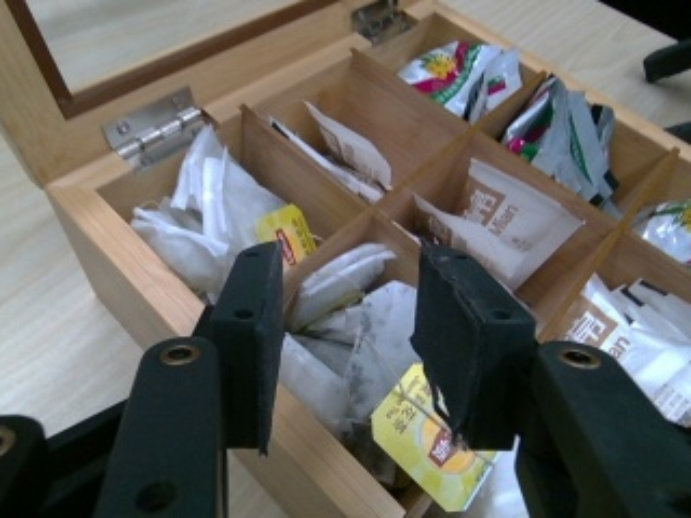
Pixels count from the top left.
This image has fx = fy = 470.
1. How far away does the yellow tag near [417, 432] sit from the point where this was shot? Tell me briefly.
Roughly 125 mm.
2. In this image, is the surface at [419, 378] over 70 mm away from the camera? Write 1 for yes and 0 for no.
1
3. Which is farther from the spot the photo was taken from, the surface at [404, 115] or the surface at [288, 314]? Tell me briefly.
The surface at [404, 115] is the more distant one.
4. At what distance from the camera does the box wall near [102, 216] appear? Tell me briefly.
Roughly 148 mm from the viewpoint.
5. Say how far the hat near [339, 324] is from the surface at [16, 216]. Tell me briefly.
I can't tell, because I don't see any hat.
